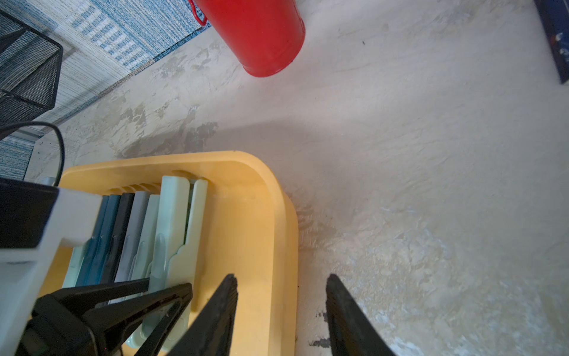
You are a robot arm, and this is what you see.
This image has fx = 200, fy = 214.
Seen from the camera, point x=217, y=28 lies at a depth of 209 millimeters.
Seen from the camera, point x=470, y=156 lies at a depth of 151 millimeters.
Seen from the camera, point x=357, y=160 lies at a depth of 184 millimeters.
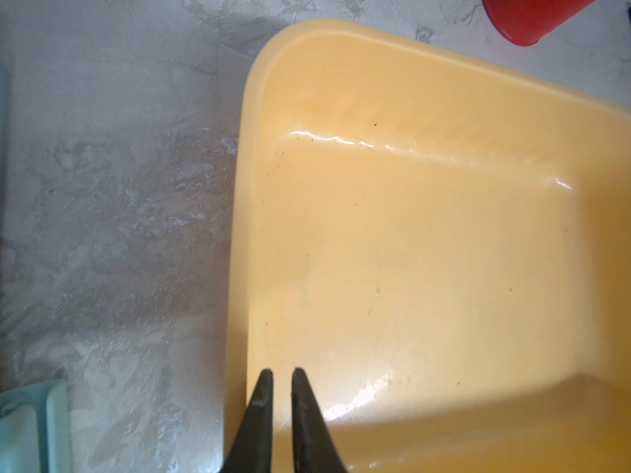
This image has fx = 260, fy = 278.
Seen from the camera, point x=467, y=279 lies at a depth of 216 millimeters.
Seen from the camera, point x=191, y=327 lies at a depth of 149 millimeters.
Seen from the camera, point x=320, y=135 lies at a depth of 186 millimeters.
